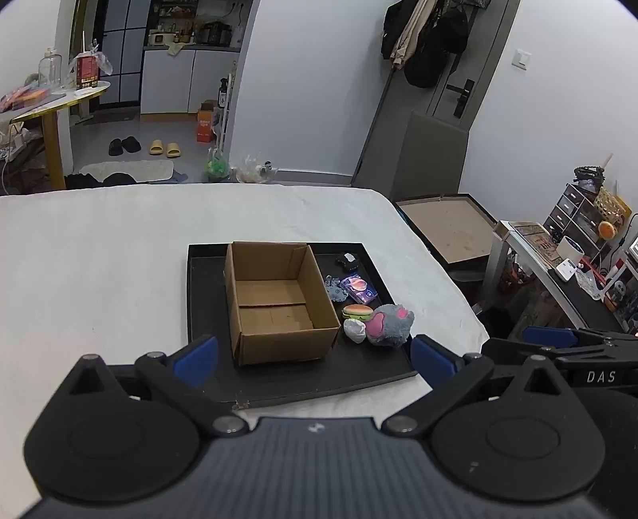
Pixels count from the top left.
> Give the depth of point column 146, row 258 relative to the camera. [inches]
Around 22.7 inches.
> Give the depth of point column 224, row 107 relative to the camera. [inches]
Around 66.3 inches.
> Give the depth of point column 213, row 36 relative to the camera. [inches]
Around 80.5 inches.
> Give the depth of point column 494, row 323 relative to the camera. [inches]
Around 36.6 inches.
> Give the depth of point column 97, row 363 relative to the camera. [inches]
Around 2.9 inches.
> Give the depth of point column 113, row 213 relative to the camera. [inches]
Around 25.4 inches.
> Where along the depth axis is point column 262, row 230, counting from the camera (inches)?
Around 29.4 inches.
